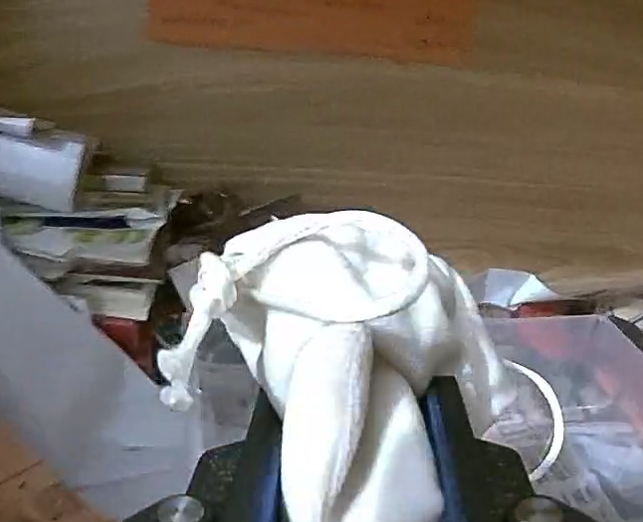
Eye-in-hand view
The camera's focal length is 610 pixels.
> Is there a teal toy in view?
no
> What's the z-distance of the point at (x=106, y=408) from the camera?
0.302 m.
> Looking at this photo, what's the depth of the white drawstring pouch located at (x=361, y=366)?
The depth is 0.105 m.
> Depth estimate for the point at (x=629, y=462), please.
Roughly 0.340 m from the viewpoint.
